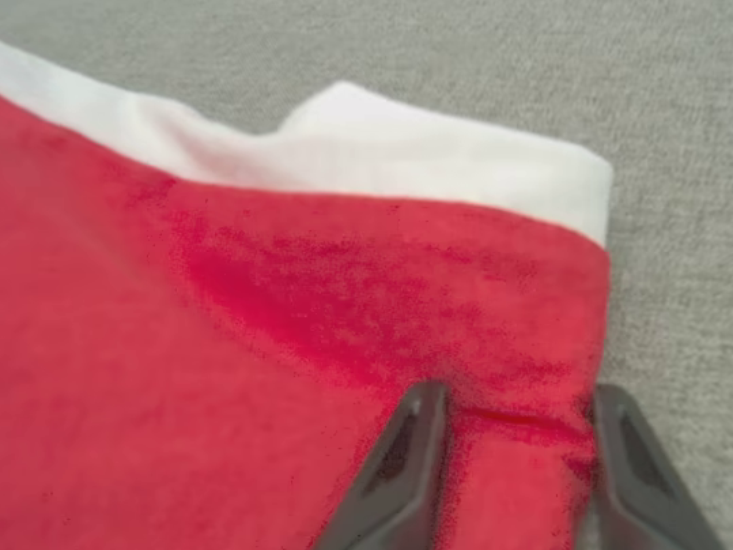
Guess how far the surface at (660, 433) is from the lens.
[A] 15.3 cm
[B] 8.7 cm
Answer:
B
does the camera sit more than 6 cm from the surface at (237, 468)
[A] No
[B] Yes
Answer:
B
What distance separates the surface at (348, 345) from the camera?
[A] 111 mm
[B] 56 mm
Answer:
A
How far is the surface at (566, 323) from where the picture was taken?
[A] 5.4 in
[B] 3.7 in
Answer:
B
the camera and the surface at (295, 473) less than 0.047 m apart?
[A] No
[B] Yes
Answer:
A
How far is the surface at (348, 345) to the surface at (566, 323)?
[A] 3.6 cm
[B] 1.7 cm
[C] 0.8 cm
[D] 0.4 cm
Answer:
A
